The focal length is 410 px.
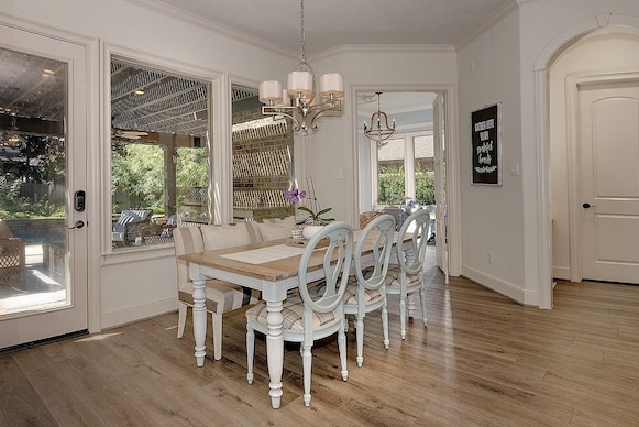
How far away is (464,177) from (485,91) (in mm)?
973

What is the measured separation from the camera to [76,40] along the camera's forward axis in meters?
3.07

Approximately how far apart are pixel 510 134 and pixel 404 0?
5.08ft

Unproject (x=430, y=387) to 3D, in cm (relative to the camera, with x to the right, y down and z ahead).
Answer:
(59, 93, 214)

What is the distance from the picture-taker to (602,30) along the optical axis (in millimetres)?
3230

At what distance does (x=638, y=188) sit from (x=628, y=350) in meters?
2.34

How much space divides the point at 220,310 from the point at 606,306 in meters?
3.28

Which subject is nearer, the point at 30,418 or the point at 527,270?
the point at 30,418

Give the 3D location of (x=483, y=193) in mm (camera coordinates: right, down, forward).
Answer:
(1739, -216, 4272)

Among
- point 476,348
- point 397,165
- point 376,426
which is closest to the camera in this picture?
point 376,426

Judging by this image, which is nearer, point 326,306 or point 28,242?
point 326,306

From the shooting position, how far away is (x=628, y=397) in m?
1.98

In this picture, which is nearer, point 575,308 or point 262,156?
point 575,308

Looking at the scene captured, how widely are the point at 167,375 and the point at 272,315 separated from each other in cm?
88

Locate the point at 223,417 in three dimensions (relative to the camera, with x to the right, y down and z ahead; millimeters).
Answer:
(-452, 966, 1926)

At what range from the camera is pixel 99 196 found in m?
3.18

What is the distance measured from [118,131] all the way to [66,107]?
42cm

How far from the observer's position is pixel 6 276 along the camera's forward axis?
2793 mm

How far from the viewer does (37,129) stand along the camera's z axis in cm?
293

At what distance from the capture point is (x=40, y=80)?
295 centimetres

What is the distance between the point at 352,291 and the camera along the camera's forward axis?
250 centimetres

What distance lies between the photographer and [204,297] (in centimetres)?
248

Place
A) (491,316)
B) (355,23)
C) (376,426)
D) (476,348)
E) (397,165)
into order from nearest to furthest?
(376,426) < (476,348) < (491,316) < (355,23) < (397,165)
